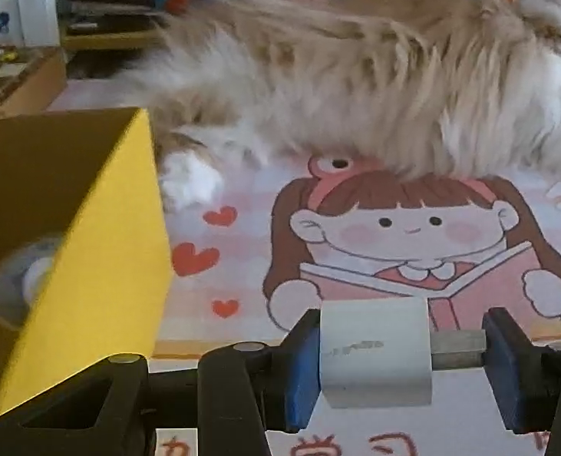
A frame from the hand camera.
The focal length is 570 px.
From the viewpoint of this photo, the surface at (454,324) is thirteen inches away.
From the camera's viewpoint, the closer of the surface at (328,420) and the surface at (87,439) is the surface at (87,439).
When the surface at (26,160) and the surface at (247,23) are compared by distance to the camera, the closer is the surface at (26,160).
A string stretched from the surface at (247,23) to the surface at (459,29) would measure seven inches.
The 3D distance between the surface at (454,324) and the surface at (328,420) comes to four inches.
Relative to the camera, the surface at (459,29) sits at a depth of seventeen inches.
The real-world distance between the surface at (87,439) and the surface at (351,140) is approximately fifteen inches.
